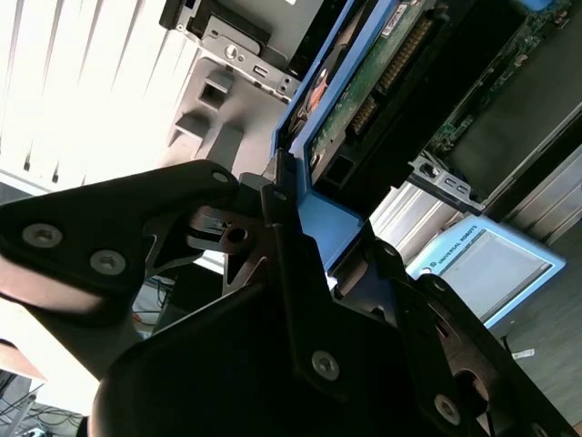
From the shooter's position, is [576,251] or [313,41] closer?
[313,41]

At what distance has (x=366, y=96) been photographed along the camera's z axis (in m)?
0.123

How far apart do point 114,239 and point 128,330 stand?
1.9 centimetres

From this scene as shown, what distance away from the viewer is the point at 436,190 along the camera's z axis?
1.197ft

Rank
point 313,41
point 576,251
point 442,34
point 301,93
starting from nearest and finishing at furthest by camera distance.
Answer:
point 442,34
point 301,93
point 313,41
point 576,251

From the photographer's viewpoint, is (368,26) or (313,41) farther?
(313,41)

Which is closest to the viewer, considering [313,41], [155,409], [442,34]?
[155,409]

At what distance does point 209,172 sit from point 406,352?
0.238 feet

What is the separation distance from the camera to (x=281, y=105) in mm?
464

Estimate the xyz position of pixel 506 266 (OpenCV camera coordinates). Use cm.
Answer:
(34.8, 8.0, 57.3)

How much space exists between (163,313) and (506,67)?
1293 mm

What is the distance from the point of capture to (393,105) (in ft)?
0.383

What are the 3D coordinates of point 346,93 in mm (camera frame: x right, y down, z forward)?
(23, -50, 145)

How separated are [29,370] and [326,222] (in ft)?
0.312

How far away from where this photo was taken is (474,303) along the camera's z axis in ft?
2.027

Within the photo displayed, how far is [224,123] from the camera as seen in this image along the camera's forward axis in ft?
1.562

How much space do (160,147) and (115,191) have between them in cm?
44.8

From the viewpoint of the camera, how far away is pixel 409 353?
81 millimetres

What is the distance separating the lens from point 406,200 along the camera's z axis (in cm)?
54.6

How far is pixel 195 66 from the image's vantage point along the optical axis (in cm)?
44.2

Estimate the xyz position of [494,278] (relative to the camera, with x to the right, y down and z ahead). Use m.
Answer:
(0.335, 0.101, 0.586)

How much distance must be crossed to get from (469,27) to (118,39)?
0.445m

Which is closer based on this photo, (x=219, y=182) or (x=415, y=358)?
(x=415, y=358)
